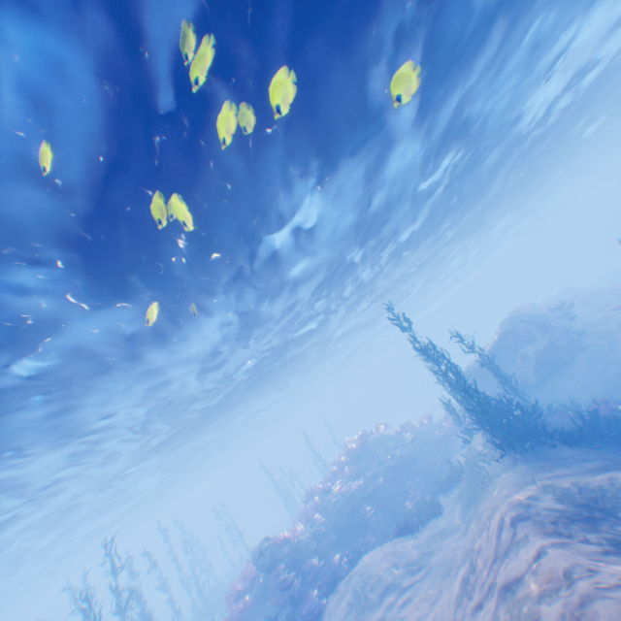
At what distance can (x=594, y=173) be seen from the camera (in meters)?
49.7

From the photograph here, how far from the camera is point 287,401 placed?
4547cm

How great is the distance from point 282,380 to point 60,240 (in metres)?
27.3

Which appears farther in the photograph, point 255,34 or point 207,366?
point 207,366

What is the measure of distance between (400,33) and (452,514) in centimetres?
1690

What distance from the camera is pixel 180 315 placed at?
12.3 metres

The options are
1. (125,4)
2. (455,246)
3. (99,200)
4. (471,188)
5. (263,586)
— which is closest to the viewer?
(125,4)

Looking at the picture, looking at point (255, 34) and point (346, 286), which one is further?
point (346, 286)

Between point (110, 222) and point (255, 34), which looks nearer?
point (255, 34)

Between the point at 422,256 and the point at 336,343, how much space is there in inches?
500

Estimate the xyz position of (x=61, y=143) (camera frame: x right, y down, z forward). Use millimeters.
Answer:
(-4565, -3070, 5695)

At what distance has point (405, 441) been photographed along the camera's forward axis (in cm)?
2259

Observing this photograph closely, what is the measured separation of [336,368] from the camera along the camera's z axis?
48.6 metres

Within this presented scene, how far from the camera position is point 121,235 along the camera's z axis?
7.92 meters

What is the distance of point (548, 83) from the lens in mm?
15531

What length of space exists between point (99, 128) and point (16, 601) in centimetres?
6471

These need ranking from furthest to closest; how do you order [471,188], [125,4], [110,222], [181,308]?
[471,188] > [181,308] > [110,222] > [125,4]

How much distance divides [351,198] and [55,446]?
1766 centimetres

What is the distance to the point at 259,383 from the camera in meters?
27.9

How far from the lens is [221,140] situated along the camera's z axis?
471cm

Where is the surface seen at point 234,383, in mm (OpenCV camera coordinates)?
(-5742, 5522, 23406)

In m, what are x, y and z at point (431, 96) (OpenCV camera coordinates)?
(4.24, -7.51, 10.90)

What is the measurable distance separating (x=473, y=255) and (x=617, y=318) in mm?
26647
